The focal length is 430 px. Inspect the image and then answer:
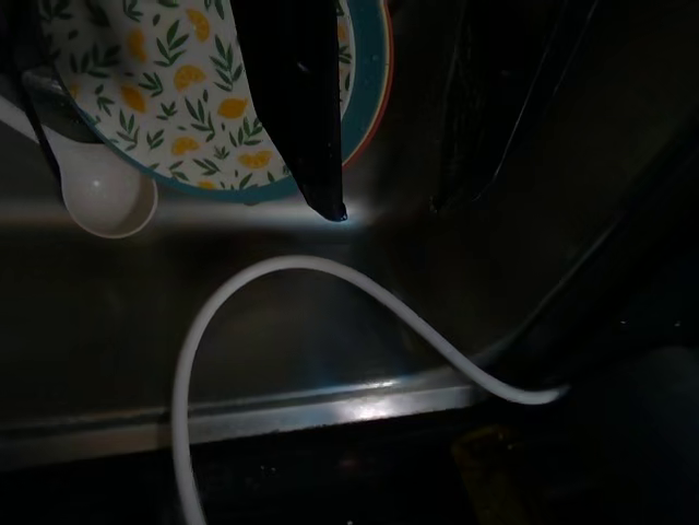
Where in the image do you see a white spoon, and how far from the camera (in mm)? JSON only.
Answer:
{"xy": [105, 198], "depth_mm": 353}

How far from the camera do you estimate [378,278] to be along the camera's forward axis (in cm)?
39.9

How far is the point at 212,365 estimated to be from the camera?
13.34 inches

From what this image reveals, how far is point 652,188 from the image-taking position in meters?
0.23

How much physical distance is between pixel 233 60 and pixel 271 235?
0.561 feet

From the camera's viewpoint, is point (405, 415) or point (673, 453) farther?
point (405, 415)

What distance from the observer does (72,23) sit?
261 mm

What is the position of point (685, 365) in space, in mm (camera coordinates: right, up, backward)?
(249, -71, -316)

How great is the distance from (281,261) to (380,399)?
0.465 ft

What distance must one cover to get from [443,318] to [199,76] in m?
0.26

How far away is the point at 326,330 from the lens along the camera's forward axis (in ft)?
1.24

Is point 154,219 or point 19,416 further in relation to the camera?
point 154,219

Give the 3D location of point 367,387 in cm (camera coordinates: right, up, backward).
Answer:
(1.5, -9.7, -35.6)

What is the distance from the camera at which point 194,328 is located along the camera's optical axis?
333 millimetres

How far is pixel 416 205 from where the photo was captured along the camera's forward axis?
0.43 metres

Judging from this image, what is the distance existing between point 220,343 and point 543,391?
264 mm

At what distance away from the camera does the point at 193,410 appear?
31.7cm

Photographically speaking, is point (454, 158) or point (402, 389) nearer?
point (454, 158)
